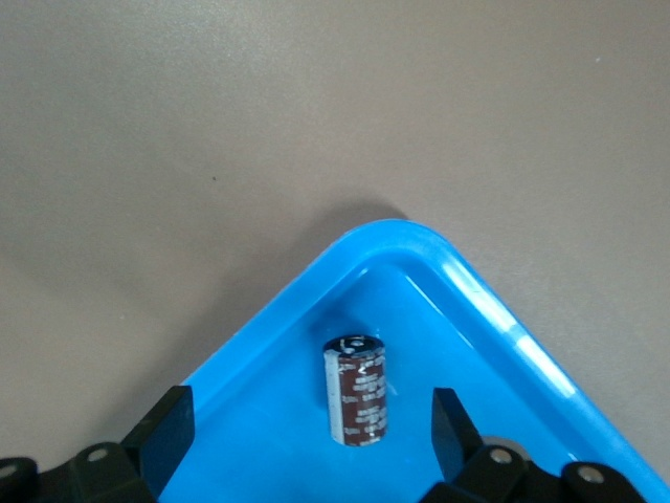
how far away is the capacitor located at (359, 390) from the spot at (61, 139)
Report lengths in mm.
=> roughly 191 mm
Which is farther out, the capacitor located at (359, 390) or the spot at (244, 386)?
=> Probably the spot at (244, 386).
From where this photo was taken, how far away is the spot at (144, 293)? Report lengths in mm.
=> Looks like 213 mm.
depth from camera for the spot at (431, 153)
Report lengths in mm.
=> It's 200 mm away.
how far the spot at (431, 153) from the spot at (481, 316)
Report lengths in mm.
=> I'd say 82 mm.
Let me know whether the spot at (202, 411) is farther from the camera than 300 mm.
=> no
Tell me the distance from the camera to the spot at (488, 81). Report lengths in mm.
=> The spot at (488, 81) sits about 194 mm away.
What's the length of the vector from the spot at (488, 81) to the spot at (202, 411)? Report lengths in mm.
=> approx 211 mm
